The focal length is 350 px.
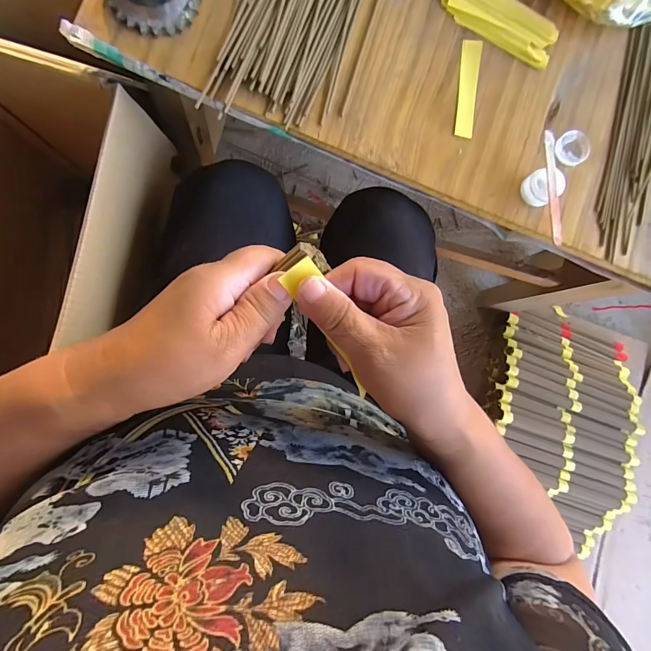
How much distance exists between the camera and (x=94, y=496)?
155 millimetres

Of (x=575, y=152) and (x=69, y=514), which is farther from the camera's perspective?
(x=575, y=152)

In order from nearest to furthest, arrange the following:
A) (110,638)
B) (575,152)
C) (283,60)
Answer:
(110,638) → (283,60) → (575,152)

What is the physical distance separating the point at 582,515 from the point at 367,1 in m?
0.944

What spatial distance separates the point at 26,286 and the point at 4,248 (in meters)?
0.072

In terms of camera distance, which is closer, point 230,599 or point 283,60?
point 230,599

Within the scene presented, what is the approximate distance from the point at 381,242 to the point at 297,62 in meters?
0.204

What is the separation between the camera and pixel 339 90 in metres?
0.373

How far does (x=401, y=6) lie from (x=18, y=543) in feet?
1.795

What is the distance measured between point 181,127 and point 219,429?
482 mm

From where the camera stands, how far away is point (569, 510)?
70.7cm

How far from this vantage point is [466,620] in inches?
5.32

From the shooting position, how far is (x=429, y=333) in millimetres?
179

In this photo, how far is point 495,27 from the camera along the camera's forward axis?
1.303 feet

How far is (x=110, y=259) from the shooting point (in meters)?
0.391

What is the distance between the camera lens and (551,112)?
408mm

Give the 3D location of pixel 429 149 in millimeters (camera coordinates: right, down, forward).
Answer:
(115, -195, 385)

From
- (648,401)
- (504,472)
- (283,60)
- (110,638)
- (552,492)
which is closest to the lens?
(110,638)

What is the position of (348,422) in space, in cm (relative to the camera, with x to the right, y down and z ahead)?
(1.6, 6.8, 24.3)

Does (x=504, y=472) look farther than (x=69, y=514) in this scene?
Yes

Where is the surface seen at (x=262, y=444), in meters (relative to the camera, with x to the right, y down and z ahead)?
(-0.035, 0.067, 0.196)

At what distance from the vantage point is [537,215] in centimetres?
39.8

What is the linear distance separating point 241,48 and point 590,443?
86.8 cm
